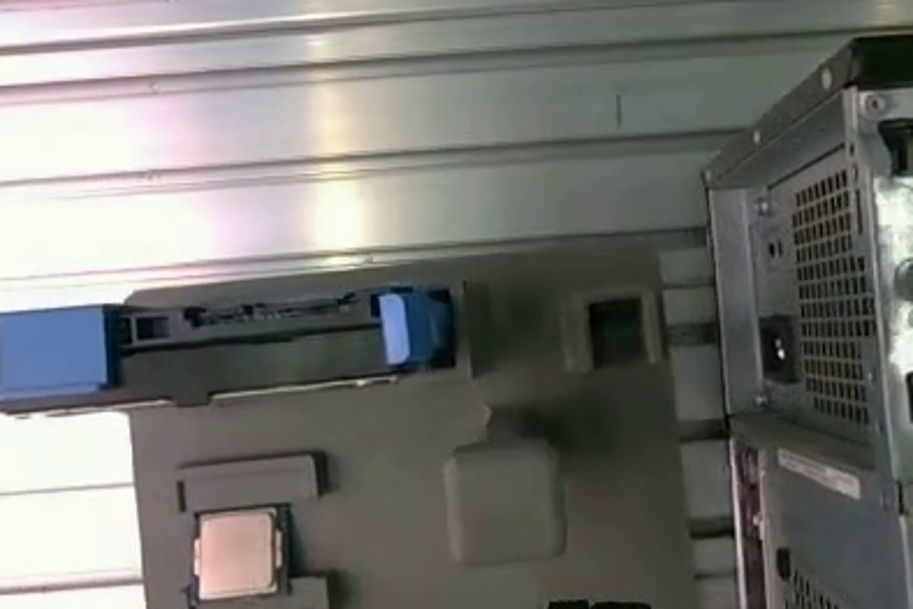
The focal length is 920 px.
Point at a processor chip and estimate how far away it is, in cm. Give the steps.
Pixel: (239, 545)
Opposite edges: (238, 510), (238, 598)
Size in the image = 598 - 510 = 88 px
Actual size ≈ 3.3 cm
Depth = focal length · actual size / size in the image = 920 · 3.3 / 88 = 34.5 cm
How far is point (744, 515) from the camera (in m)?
0.355
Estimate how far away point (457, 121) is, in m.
0.383
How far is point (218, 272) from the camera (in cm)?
37.8
